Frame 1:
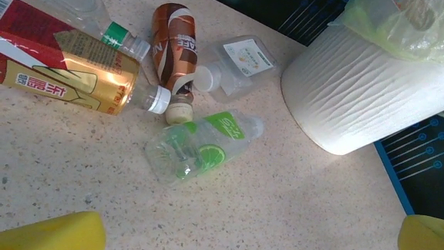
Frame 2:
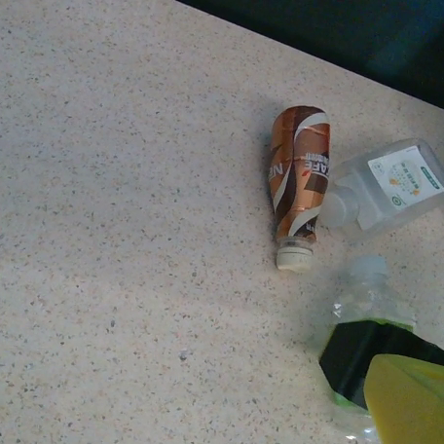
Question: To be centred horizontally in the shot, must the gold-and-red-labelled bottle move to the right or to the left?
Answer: Left

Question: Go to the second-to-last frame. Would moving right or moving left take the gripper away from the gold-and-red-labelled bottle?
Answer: Right

